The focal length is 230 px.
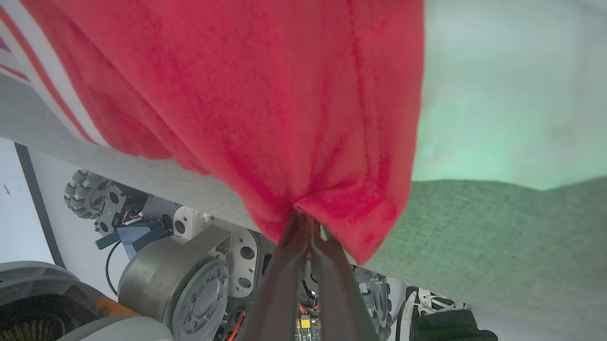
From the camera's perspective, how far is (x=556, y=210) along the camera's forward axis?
0.075m

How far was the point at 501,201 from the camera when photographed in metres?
0.080

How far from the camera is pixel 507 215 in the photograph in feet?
0.267

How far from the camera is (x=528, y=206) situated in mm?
78

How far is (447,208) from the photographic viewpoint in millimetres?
88

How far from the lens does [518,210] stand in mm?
79

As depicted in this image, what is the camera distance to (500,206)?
8.1 cm

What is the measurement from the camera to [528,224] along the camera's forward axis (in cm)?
8.0
